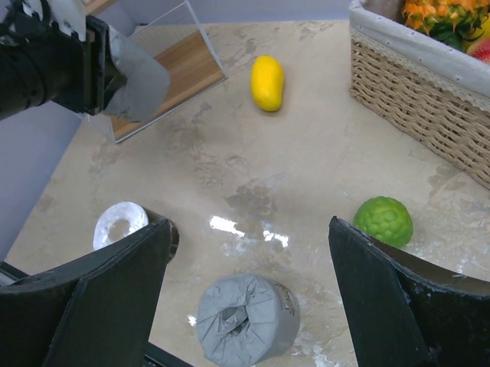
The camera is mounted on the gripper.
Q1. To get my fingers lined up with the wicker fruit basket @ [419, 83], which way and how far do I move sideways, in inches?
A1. right by 8.5 in

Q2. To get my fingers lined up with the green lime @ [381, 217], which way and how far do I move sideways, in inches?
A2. right by 6.6 in

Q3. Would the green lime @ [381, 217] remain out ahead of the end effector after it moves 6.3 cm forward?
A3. yep

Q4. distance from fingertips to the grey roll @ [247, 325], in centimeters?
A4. 24.0 cm

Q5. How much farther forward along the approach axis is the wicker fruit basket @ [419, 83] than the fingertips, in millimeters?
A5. 266 mm

